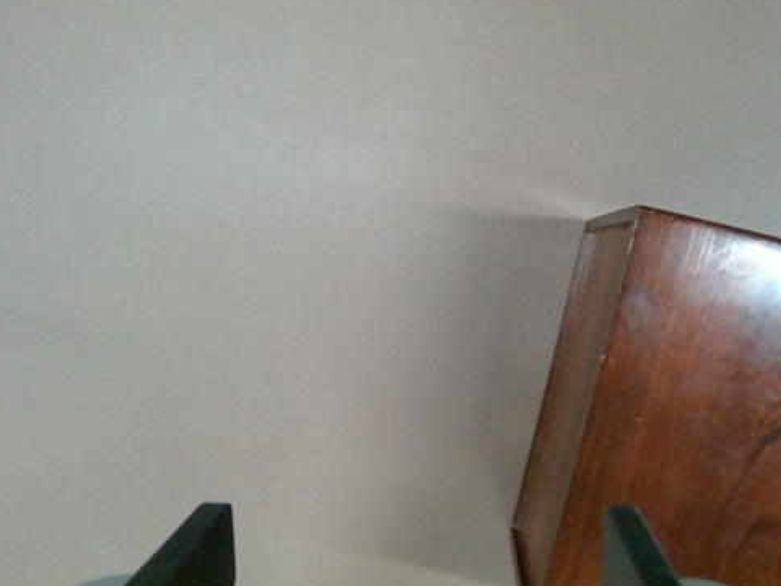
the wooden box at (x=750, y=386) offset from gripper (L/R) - Right 0.223m.
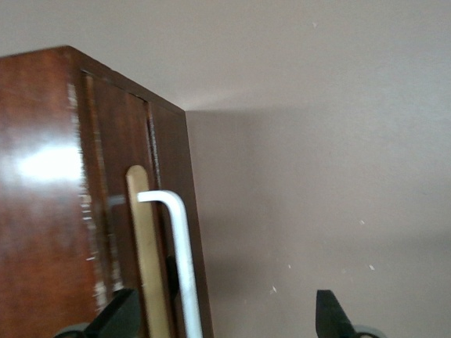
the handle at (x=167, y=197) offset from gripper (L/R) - Left 0.047m.
